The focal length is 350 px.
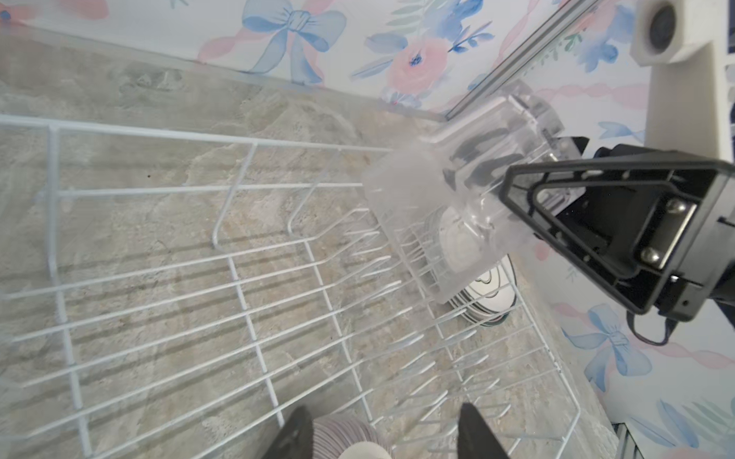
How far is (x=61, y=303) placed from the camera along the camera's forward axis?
0.247 metres

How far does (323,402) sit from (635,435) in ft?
2.390

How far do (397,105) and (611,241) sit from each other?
60.0cm

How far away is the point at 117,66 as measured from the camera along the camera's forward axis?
35.1 cm

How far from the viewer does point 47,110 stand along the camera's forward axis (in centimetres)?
29.6

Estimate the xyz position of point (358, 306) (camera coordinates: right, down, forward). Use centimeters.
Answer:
(-0.9, 8.4, 40.8)

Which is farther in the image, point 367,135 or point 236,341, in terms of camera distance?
point 367,135

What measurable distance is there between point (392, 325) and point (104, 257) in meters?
0.288

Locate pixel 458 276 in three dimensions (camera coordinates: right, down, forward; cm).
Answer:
(4.4, 2.1, 16.6)

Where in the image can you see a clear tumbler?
[435, 194]

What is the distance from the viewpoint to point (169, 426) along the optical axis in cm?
25.6

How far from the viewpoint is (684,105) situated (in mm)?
165

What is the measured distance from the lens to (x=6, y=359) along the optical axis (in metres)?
0.223

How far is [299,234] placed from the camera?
39.9cm

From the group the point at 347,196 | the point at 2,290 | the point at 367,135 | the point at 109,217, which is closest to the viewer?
the point at 2,290

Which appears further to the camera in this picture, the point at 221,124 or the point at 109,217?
the point at 221,124

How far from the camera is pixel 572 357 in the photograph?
26.79 inches

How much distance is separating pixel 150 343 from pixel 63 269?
76mm
